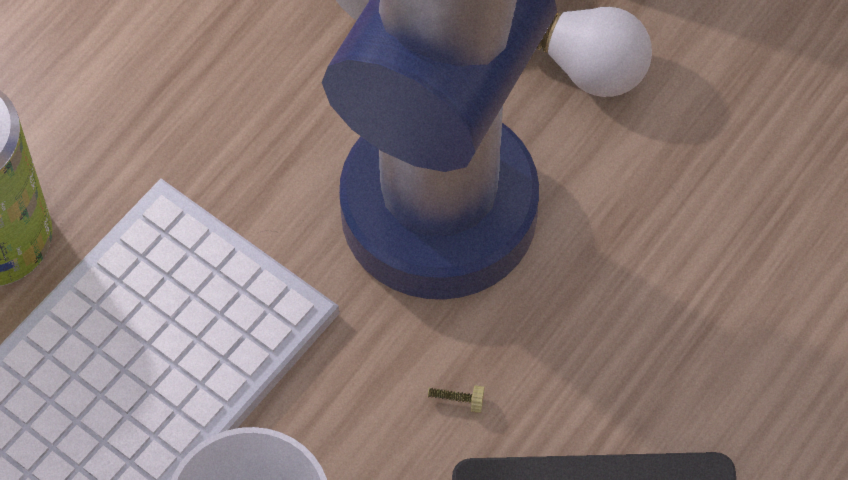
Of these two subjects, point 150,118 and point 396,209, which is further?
point 150,118

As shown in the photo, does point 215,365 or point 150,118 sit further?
point 150,118

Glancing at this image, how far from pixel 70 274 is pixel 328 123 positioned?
0.576 ft

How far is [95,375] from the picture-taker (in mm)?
1198

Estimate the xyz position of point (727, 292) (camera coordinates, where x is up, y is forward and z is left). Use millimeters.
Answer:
(-29, 1239, -169)

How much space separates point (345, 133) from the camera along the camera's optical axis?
128.8 cm

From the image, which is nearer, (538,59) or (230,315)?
(230,315)

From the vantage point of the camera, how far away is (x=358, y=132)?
3.681 feet

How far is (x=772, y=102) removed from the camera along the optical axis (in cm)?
129.7

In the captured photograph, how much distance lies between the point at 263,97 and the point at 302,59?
0.112ft

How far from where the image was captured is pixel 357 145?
4.083 feet

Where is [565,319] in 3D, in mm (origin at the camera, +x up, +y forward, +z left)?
(-44, 1232, -78)

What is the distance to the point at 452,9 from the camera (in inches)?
39.90

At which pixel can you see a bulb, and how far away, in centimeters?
(599, 49), 125.8 centimeters

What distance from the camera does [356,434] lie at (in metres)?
1.200

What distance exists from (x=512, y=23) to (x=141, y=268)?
275 mm

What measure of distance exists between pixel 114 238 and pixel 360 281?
139mm

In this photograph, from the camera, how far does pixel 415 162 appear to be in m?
1.119
